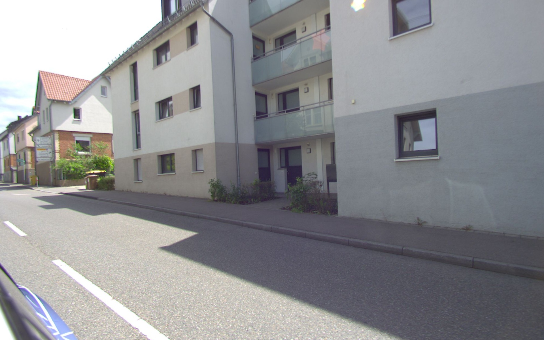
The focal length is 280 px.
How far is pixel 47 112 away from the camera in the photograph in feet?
94.2

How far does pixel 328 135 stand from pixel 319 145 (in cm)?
111

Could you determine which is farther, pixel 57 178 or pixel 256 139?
pixel 57 178

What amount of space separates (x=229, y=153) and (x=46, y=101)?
88.1 feet

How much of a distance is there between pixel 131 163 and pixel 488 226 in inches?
696

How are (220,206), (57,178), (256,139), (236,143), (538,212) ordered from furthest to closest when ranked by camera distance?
(57,178), (256,139), (236,143), (220,206), (538,212)

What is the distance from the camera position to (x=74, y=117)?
28.7 metres

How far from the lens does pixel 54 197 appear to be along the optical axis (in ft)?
53.0

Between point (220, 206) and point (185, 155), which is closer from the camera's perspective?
point (220, 206)

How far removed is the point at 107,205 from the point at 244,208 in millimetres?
6544

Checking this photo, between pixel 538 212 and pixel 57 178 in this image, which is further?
pixel 57 178

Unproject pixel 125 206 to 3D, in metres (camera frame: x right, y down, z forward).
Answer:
(-6.00, 1.53, 11.92)

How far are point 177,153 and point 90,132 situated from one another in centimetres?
2137

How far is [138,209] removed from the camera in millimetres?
10901

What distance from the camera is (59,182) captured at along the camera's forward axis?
86.7 ft

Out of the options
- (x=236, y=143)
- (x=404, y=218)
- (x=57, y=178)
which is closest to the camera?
(x=404, y=218)

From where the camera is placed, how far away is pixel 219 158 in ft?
40.2

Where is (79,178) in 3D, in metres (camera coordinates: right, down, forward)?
(-18.28, 0.91, 27.40)

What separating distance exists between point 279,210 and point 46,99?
3148cm

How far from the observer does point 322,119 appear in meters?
11.4

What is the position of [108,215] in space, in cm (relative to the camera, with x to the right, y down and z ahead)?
(-539, 153, 957)

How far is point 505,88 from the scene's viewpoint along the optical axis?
17.8ft

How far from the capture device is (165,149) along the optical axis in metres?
14.9
